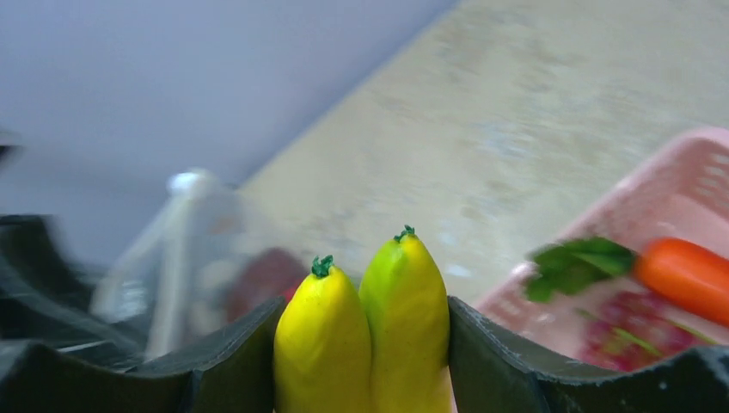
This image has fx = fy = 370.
<question>Depth estimate for the spot at pixel (650, 115), please.</question>
<answer>Roughly 33.2cm.</answer>
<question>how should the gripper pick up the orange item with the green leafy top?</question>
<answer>Close gently around the thick orange body rather than pulling on the leaves.</answer>
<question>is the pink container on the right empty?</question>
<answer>No, there are items in it, including an orange one with green leaves.</answer>
<question>For this image, is the camera closer to the spot at pixel (598, 58) or not, when compared with the point at (375, 327)? Write 1 for yes and 0 for no.</question>
<answer>0</answer>
<question>Compute the depth of the carrot at (688, 275) in camera coordinates.</question>
<answer>Roughly 24.3cm.</answer>
<question>Looking at this photo, what's the depth of the spot at pixel (278, 35)?</question>
<answer>Roughly 49.2cm.</answer>
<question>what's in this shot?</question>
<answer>A blurry wrist view of two yellow green-tipped shapes between black gripper parts, over a pale mottled surface with a pink container holding a carrot-like item on the right and a translucent whitish container on the left.</answer>
